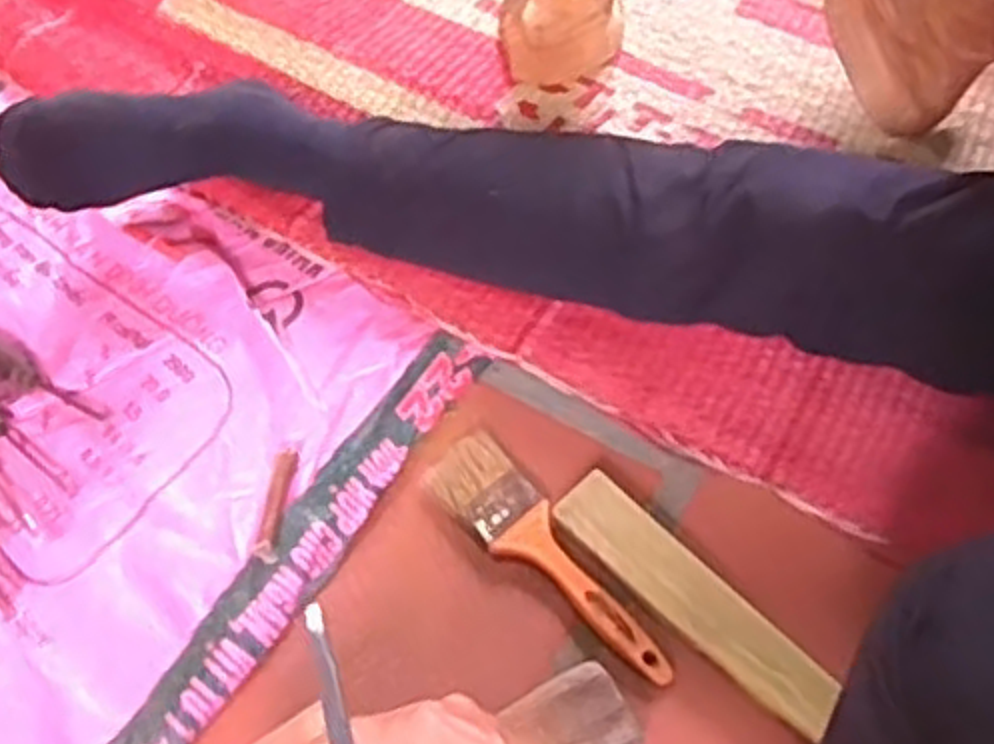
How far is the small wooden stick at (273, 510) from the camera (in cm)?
68.9
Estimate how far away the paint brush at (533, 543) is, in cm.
66.0
